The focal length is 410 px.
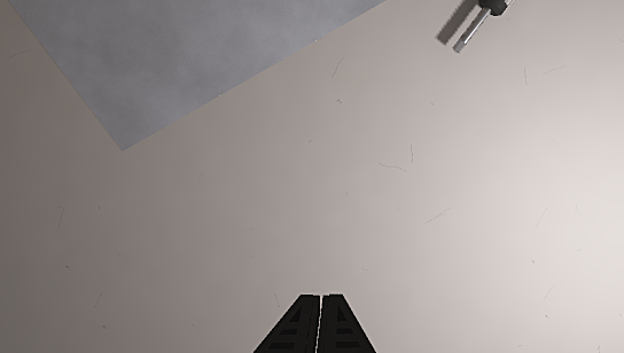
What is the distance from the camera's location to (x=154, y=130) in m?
0.40

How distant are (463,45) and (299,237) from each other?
0.24 metres

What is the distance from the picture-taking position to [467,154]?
1.280ft

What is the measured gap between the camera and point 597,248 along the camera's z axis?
414mm

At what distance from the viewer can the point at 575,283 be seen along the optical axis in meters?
0.43

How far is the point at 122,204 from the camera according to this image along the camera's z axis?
0.42m

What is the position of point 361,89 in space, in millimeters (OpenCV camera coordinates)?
(47, -81, 377)

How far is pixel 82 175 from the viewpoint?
1.363 feet

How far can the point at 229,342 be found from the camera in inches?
18.36

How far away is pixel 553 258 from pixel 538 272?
22 millimetres

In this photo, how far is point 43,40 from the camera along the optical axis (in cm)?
37.9

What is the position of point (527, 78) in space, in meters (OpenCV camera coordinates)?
(0.205, -0.093, 0.365)

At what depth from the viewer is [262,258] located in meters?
0.43

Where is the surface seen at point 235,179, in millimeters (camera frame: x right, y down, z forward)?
(-71, 2, 409)
